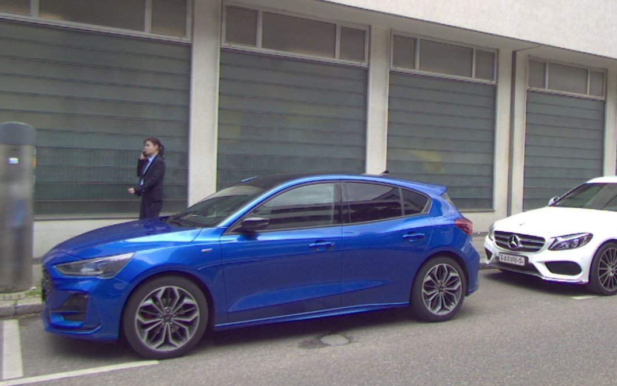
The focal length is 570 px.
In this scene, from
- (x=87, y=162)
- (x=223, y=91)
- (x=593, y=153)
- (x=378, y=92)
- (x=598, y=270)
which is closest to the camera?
(x=598, y=270)

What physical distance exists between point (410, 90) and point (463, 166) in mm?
2190

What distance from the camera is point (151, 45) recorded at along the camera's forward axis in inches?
343

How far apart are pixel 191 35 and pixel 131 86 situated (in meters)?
1.21

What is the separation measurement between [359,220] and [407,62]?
648 centimetres

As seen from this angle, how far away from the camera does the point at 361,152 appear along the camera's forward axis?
34.8 ft

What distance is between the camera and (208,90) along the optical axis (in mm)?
9098

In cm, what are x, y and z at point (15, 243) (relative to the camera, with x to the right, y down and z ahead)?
(-315, 51, 625)

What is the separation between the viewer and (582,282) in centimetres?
695

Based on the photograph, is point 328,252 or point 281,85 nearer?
point 328,252

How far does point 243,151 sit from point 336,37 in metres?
2.74

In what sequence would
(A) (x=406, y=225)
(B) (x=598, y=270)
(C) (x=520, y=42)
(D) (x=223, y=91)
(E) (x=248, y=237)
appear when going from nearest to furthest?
(E) (x=248, y=237) → (A) (x=406, y=225) → (B) (x=598, y=270) → (D) (x=223, y=91) → (C) (x=520, y=42)

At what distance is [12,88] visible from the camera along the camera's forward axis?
7886 mm

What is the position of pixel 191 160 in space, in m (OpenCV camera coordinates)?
(-1.85, -0.50, 9.07)

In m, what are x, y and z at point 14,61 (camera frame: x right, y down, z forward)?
(-4.03, -1.75, 7.86)

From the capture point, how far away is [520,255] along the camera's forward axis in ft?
23.9

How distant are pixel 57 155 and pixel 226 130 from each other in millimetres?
2571

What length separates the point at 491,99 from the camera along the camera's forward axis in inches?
478

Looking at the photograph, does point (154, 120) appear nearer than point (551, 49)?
Yes

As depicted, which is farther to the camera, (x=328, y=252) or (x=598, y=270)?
(x=598, y=270)

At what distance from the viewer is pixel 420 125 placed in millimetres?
11268

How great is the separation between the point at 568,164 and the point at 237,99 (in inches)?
335

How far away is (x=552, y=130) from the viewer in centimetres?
1312
